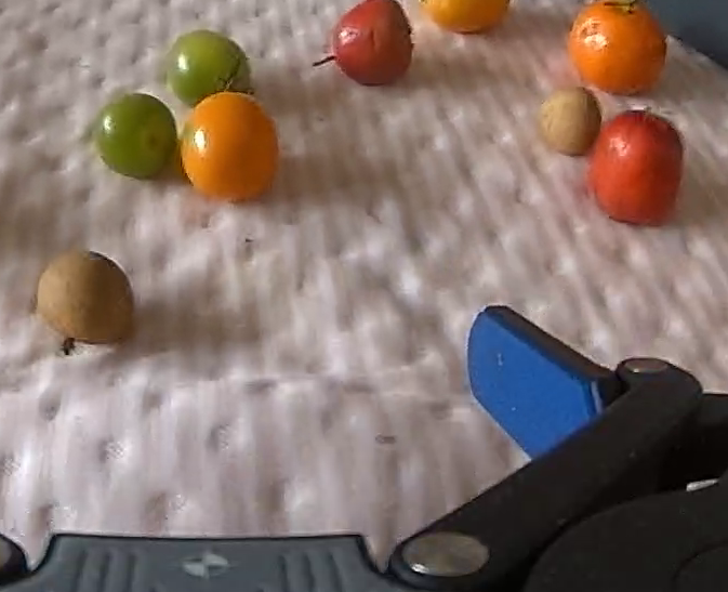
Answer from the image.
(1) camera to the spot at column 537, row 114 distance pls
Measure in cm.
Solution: About 29.3 centimetres.
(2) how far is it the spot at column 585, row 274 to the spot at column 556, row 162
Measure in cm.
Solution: About 5.2 centimetres.
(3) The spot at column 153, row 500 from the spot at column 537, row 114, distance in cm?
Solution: About 19.6 centimetres.
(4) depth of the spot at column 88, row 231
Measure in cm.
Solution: About 23.6 centimetres.
